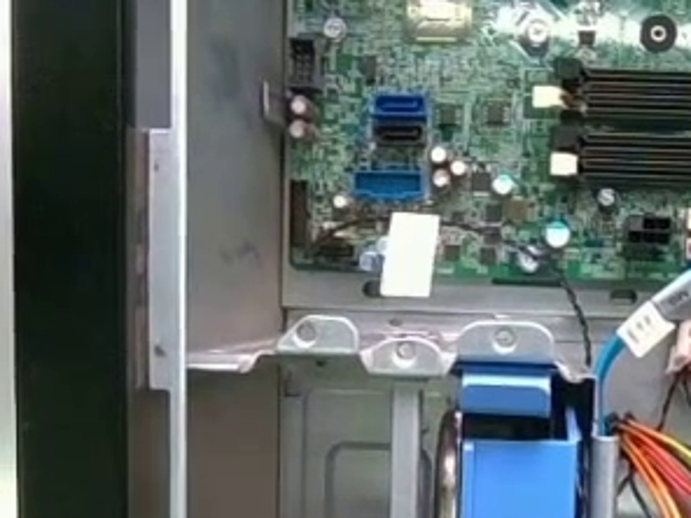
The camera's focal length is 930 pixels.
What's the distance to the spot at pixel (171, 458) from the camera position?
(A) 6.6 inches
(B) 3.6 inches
A
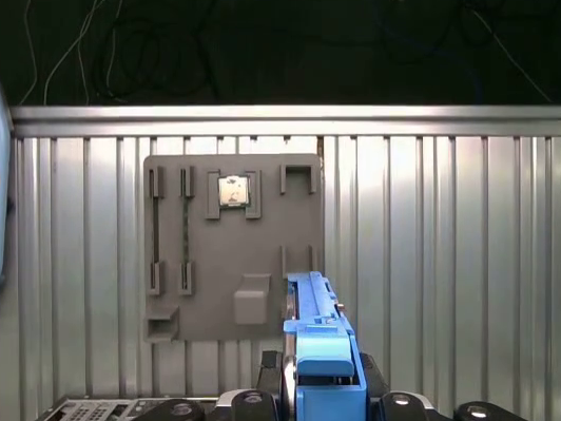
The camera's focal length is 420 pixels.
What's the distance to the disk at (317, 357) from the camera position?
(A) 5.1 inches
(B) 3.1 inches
A
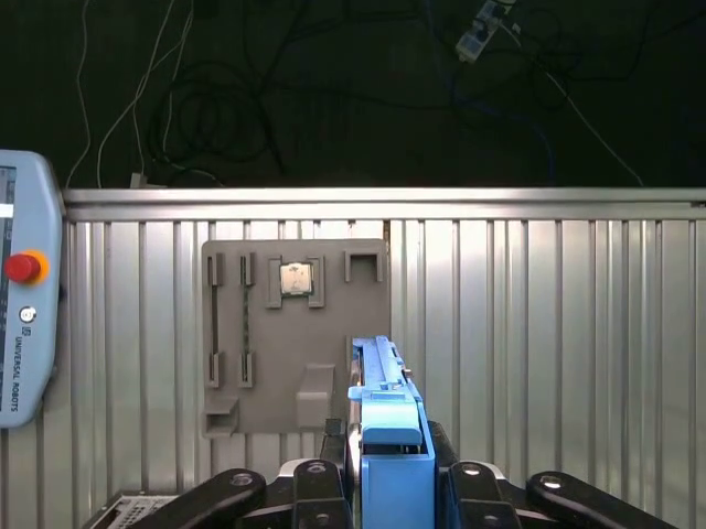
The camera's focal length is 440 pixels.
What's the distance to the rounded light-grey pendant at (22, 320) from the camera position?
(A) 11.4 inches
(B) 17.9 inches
B
